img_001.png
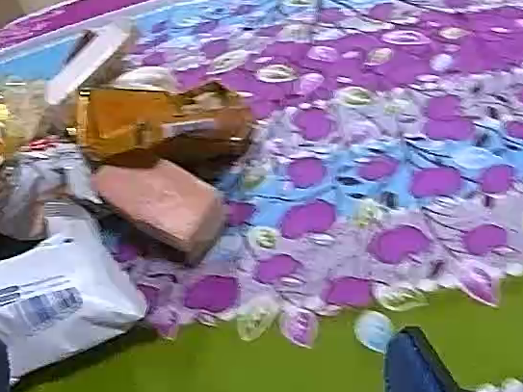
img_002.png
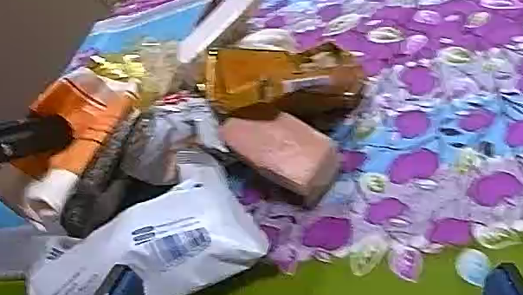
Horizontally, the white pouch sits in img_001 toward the left.
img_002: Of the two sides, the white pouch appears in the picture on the left.
